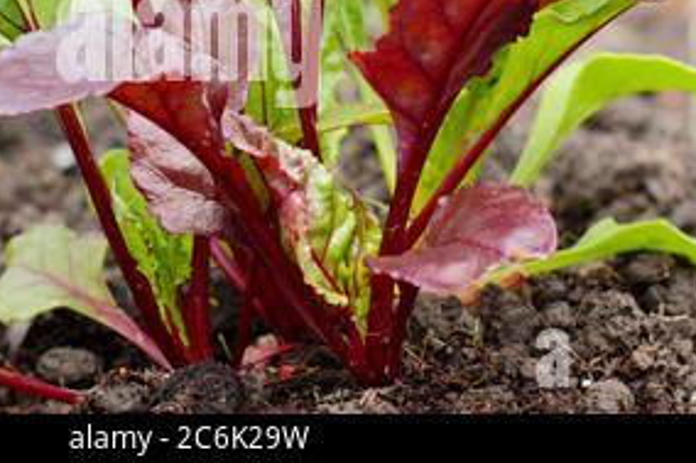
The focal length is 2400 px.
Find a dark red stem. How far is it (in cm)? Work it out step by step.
Pixel: (118, 238)
Edges: (62, 109), (175, 366)
Span in the image = √((175 − 62)² + (366 − 109)²) = 281 px
Real span ≈ 6.7 cm
Distance = focal length × real span ÷ span in the image = 2400 × 6.7 ÷ 281 = 57.2 cm
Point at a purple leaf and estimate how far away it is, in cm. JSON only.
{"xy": [493, 18], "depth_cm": 50.6}
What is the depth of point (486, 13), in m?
0.503
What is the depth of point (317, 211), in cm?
52.7
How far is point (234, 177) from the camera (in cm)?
53.0
